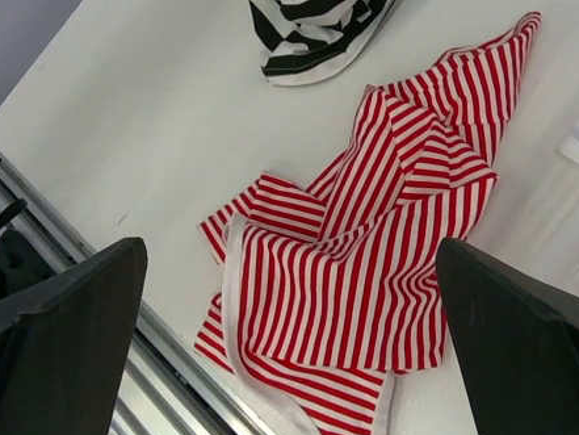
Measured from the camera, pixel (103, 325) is 121 mm away.
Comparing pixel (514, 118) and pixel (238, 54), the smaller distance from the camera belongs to pixel (514, 118).
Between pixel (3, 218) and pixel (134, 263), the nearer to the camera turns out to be pixel (134, 263).
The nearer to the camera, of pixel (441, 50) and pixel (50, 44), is pixel (441, 50).
